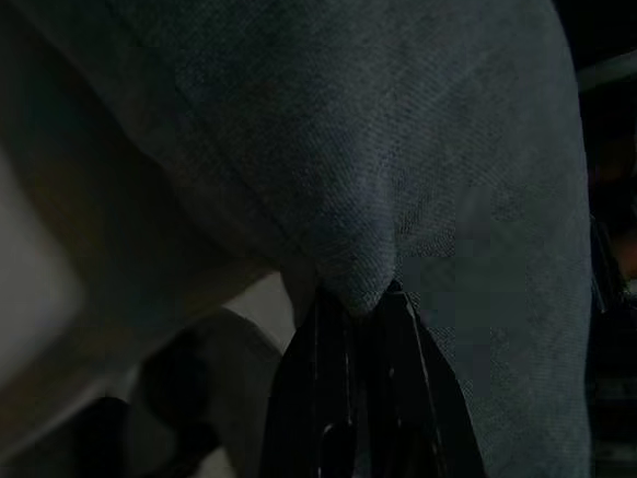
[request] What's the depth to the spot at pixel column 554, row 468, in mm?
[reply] 127 mm
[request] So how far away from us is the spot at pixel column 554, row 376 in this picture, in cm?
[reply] 13.0 cm
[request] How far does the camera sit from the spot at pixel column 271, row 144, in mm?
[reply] 72 mm
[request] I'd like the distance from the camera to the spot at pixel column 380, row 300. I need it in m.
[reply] 0.084 m
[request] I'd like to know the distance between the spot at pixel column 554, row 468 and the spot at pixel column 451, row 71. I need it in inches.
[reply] 4.5 in
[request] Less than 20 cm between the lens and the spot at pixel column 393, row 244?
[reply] yes
